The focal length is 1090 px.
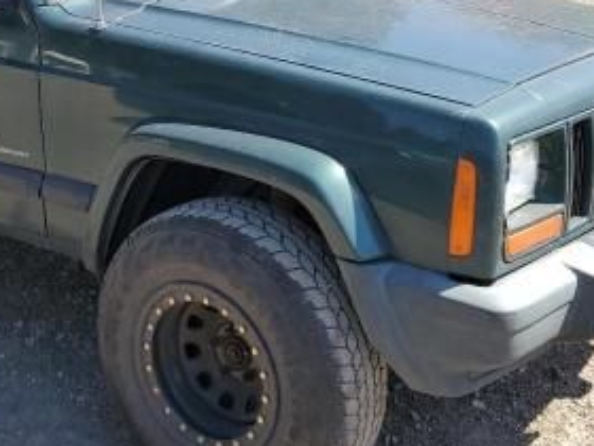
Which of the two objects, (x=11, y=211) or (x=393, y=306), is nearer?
(x=393, y=306)

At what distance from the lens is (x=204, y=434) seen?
3210 millimetres

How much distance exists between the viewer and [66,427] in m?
3.61

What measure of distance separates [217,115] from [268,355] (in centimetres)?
67

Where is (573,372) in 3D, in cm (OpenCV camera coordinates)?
(97, 52, 408)

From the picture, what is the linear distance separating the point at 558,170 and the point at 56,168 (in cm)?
151

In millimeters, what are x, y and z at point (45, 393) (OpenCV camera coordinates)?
(-873, 593, 3798)

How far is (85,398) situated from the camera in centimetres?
378

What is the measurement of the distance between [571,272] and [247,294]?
2.76 feet

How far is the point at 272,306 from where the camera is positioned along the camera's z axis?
2.90 m

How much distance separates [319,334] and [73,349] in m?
1.51

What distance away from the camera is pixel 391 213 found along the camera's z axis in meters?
2.82

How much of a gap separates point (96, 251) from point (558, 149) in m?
1.39

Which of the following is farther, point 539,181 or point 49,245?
point 49,245

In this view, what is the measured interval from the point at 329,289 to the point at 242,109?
0.54 m

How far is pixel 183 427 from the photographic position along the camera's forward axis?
3.22m

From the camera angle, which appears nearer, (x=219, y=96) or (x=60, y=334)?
(x=219, y=96)

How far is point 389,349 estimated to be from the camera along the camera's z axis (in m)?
2.85

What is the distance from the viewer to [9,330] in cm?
419

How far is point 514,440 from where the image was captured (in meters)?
3.69

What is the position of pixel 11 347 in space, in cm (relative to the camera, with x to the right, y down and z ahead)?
(-107, 47, 408)
